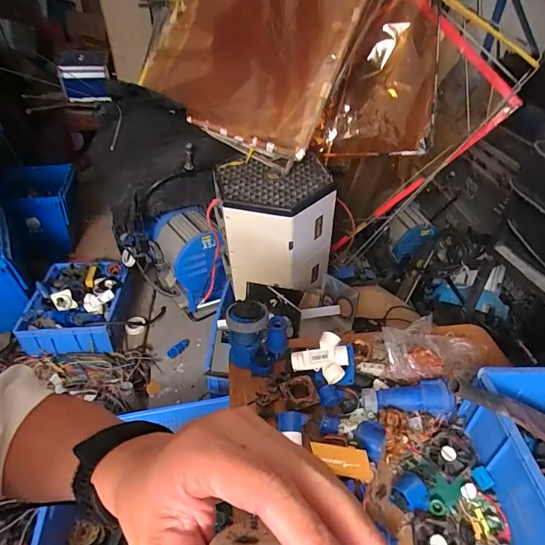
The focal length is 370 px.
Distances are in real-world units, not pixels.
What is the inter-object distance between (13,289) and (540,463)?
2045 millimetres

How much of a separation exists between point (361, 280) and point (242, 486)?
1790 millimetres

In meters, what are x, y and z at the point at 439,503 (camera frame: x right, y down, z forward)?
(0.339, 0.466, 0.747)

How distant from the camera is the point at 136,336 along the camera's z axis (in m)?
1.962

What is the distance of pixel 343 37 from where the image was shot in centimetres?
141.0

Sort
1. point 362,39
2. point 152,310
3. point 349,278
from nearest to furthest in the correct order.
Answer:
1. point 362,39
2. point 349,278
3. point 152,310

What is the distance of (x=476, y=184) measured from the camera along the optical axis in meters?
2.184

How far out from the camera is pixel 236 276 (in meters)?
1.685

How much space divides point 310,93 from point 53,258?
1962 millimetres

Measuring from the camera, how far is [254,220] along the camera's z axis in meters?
1.392

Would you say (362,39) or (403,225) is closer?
(362,39)

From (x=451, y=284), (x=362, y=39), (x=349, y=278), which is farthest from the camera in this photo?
(x=349, y=278)

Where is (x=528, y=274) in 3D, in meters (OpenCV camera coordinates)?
(0.808, 0.005, 1.134)

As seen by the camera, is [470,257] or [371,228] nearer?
[470,257]

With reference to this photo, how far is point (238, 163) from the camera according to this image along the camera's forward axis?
5.087 feet

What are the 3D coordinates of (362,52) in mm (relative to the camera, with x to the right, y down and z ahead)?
(398, -972, 1583)

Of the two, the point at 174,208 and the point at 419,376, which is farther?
the point at 174,208

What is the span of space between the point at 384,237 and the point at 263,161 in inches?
41.13

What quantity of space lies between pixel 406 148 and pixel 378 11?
586mm

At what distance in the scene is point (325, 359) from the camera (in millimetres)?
959

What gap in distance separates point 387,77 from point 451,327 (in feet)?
3.804

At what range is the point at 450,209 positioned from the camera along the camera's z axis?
2.312 metres

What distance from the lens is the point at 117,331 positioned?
6.444ft
